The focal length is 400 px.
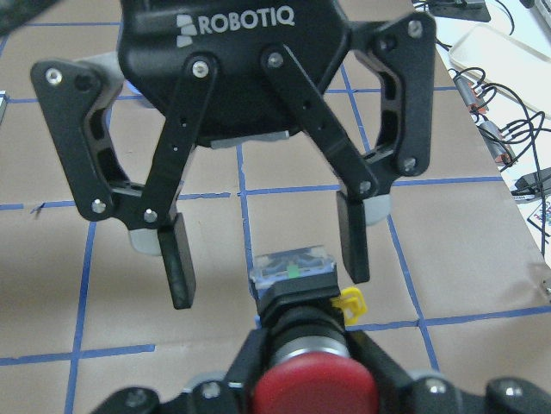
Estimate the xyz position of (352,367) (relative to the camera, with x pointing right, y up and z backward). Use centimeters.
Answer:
(2.2, -4.9, -12.0)

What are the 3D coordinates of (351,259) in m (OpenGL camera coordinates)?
(0.031, -0.024, -0.175)

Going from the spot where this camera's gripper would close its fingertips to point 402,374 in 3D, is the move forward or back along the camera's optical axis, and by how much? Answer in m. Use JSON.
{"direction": "back", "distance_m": 0.044}

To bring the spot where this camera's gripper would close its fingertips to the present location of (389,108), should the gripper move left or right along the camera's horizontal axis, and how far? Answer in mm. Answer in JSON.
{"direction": "right", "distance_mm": 33}

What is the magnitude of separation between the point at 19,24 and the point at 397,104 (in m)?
0.145

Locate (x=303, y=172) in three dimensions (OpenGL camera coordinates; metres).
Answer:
(0.041, 0.056, -0.707)

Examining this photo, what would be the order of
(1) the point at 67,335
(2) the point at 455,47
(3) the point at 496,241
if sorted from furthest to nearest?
(2) the point at 455,47 → (3) the point at 496,241 → (1) the point at 67,335

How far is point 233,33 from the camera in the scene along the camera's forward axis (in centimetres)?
13.6

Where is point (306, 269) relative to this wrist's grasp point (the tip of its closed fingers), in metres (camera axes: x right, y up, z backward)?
(0.000, 0.032, -0.009)

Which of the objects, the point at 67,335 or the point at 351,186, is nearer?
the point at 351,186

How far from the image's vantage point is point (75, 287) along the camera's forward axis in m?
0.571

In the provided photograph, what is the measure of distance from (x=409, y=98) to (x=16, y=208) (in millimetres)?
678

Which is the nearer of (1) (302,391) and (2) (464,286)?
(1) (302,391)

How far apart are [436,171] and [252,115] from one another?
0.651 meters

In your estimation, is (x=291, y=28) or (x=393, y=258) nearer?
(x=291, y=28)

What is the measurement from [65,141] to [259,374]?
10.7cm

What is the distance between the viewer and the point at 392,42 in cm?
14.3

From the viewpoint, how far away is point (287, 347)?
0.132m

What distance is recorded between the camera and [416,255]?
0.633 metres

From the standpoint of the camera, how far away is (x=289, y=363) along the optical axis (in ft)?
0.387

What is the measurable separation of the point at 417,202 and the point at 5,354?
652mm

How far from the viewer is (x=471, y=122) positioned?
0.800 meters

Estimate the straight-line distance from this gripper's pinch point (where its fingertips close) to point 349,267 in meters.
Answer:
0.042

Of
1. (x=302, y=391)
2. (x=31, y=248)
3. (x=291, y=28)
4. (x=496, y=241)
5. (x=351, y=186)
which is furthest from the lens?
(x=496, y=241)

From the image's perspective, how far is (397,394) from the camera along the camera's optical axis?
0.351 ft

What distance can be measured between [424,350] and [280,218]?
28.7 cm

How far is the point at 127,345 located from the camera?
1.747 feet
